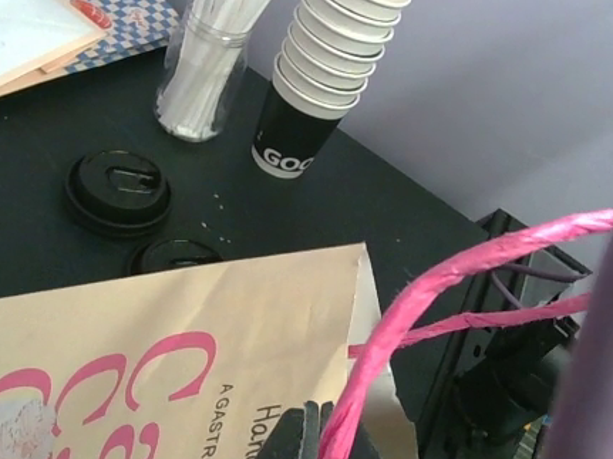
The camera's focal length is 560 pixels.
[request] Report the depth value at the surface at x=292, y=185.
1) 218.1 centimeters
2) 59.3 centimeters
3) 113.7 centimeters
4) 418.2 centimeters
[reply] 2
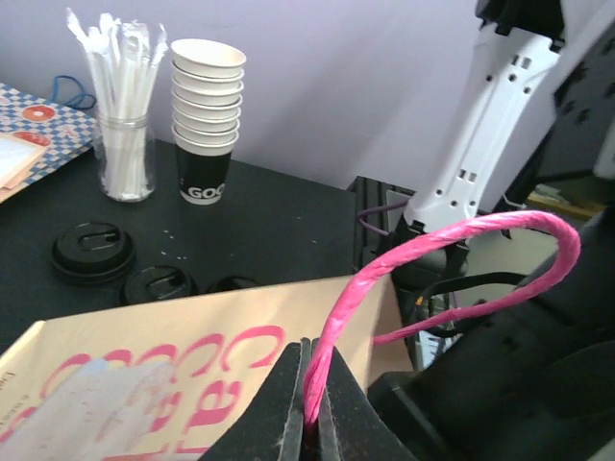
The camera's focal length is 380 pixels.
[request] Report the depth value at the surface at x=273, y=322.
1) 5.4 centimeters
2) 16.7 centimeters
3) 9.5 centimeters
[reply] 2
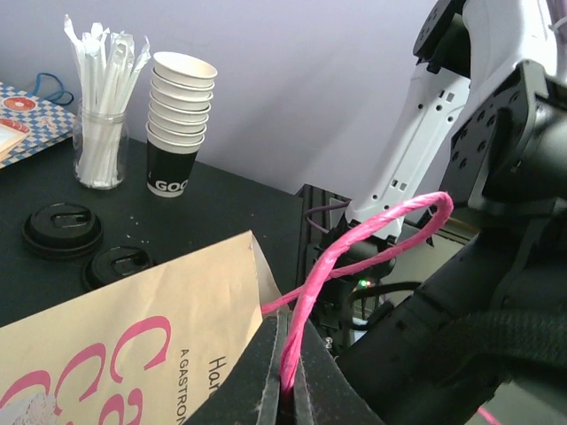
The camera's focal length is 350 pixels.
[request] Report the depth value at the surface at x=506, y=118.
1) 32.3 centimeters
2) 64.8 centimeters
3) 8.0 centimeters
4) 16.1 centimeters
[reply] 4
